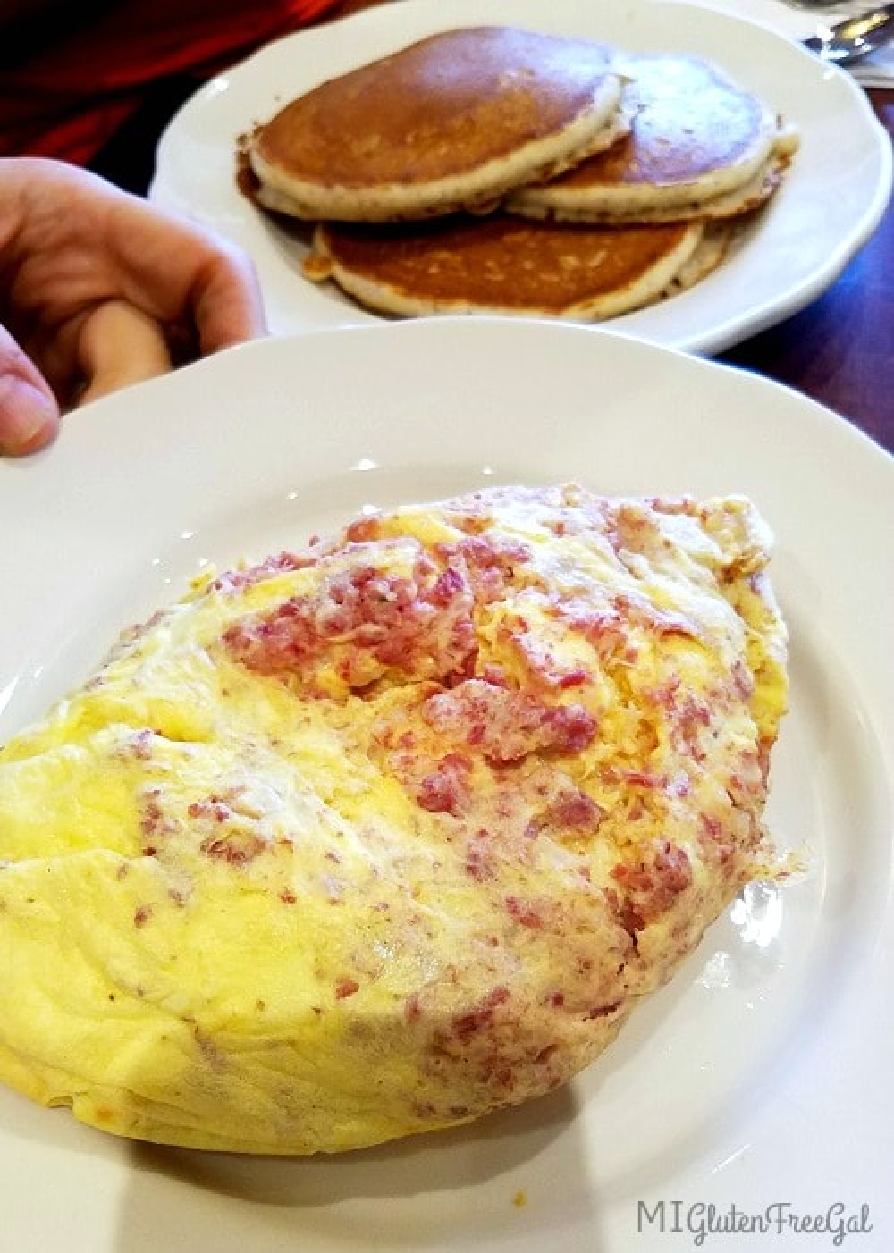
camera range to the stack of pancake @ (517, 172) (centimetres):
48
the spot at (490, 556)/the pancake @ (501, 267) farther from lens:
pancake @ (501, 267)
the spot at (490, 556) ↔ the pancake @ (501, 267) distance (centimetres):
18
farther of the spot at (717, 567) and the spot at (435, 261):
spot at (435, 261)
